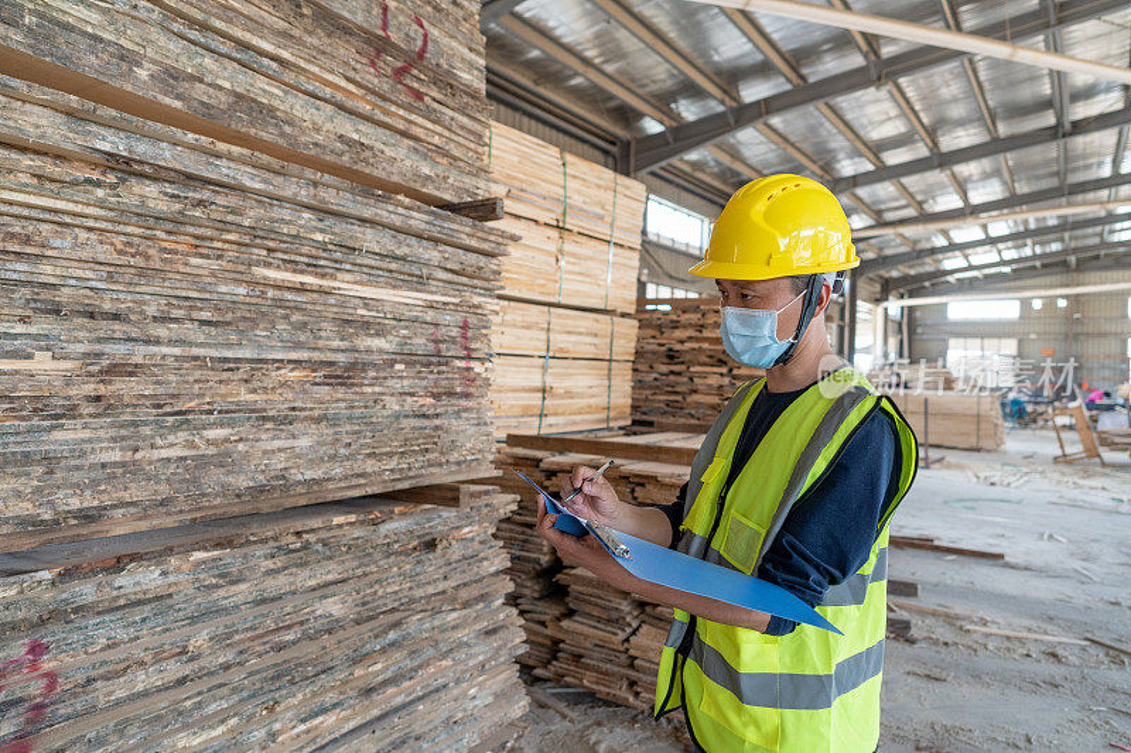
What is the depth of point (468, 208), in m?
2.816
